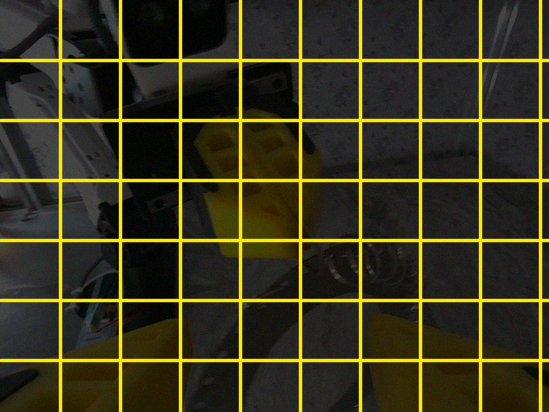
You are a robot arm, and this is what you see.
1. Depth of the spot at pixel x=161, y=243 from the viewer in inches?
16.6 in.
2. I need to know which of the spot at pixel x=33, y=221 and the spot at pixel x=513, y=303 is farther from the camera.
The spot at pixel x=33, y=221.
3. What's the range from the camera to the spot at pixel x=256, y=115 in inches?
5.7 in.
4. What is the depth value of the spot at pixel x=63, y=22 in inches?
12.0 in.
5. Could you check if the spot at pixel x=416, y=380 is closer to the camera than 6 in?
Yes.
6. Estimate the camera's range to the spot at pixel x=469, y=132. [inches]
33.5 in.
